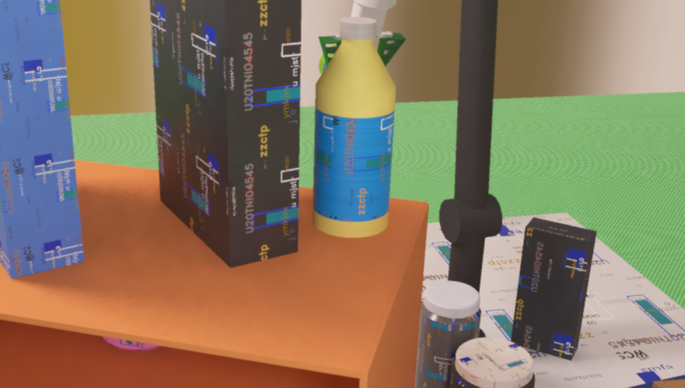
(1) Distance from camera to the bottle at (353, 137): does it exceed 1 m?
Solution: no
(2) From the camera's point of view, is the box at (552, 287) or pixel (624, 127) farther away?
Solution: pixel (624, 127)
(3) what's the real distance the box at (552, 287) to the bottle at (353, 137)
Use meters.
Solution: roughly 0.465 m
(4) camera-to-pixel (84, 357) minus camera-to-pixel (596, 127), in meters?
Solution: roughly -4.310 m
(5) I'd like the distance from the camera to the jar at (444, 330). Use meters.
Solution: roughly 0.927 m
